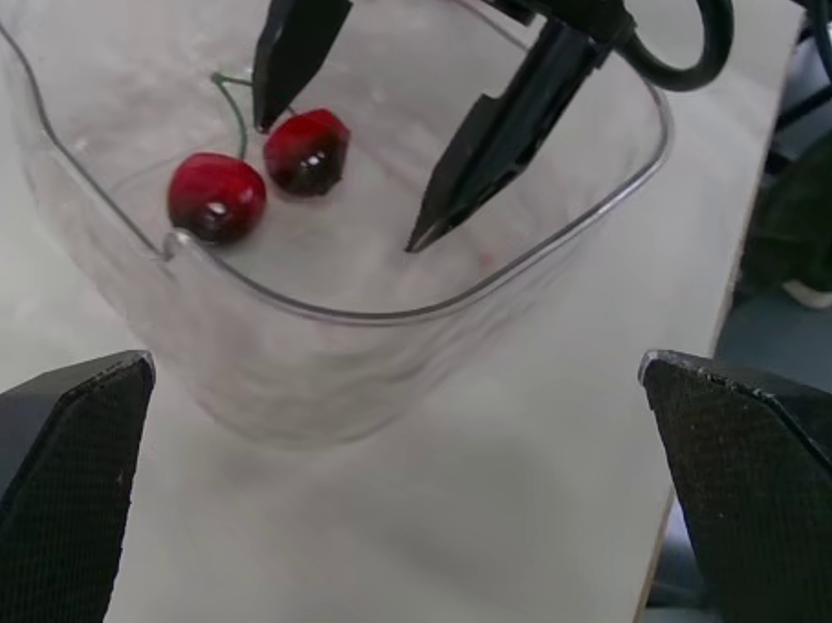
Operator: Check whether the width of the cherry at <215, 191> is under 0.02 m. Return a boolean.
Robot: False
